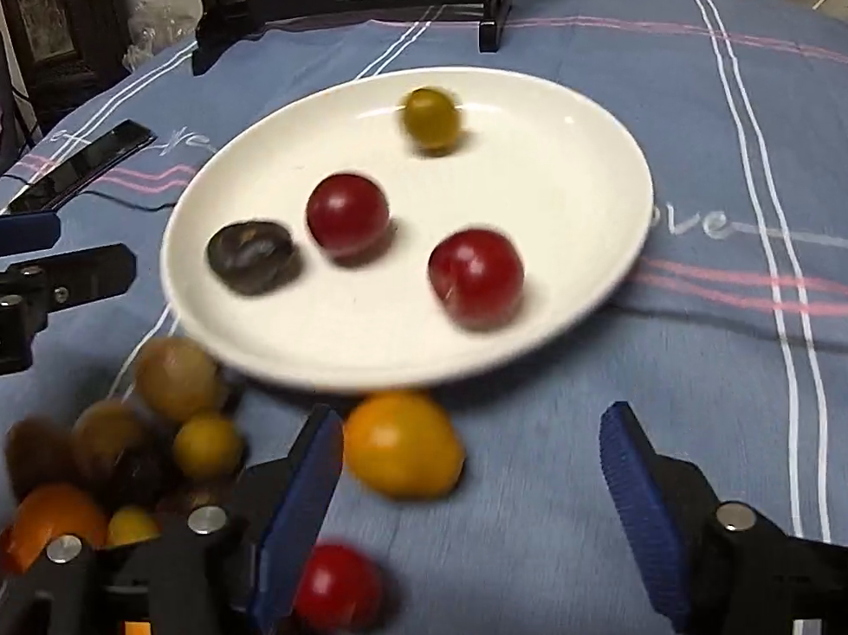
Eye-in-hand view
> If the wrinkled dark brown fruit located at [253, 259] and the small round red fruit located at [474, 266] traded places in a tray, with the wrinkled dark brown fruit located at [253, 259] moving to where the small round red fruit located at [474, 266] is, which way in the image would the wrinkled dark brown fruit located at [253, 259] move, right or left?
Right
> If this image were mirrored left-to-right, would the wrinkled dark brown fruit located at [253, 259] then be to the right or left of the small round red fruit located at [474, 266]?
Right
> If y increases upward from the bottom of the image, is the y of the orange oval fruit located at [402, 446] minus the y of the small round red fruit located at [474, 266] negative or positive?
Negative
